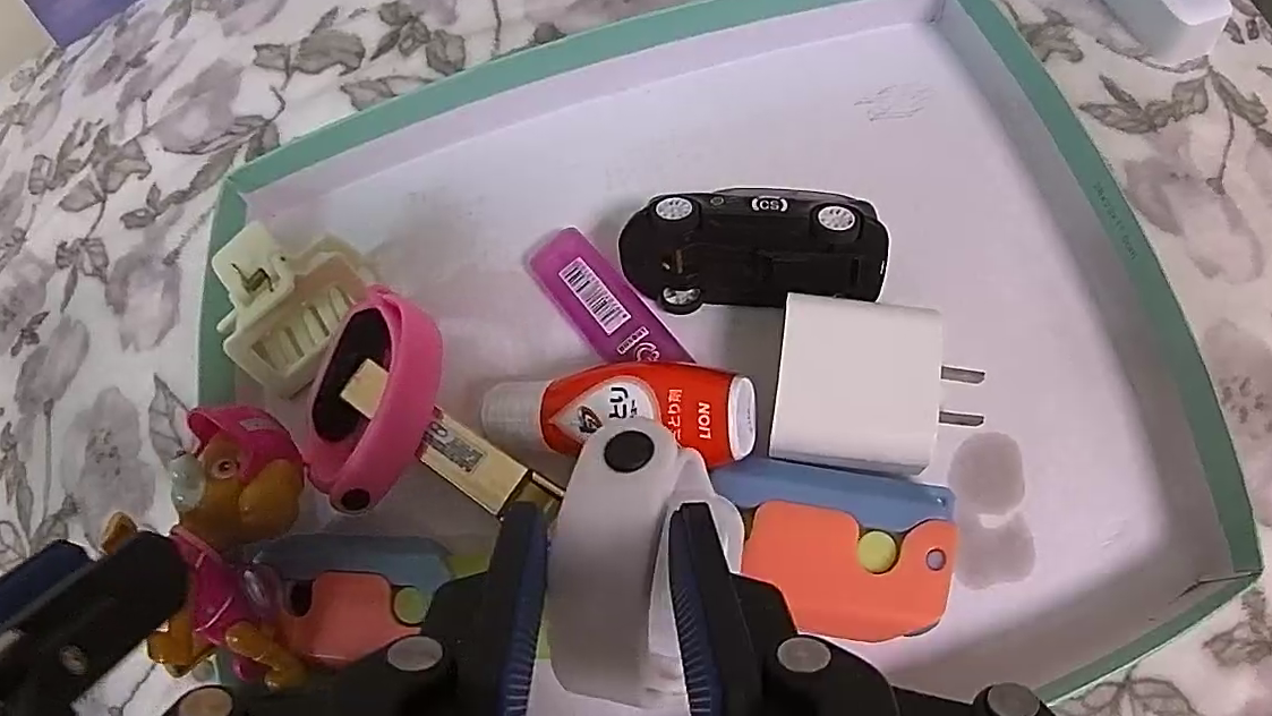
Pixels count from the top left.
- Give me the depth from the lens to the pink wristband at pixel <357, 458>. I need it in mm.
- The depth is 178 mm.
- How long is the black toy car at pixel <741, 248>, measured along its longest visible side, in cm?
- 7.6 cm, roughly.
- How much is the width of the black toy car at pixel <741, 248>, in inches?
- Probably around 1.3 in.
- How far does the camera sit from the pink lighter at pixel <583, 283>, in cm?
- I'd say 20.7 cm.
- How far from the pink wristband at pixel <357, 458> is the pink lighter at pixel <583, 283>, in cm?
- Close to 8.3 cm.
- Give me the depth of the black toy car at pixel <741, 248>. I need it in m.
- The black toy car at pixel <741, 248> sits about 0.186 m away.
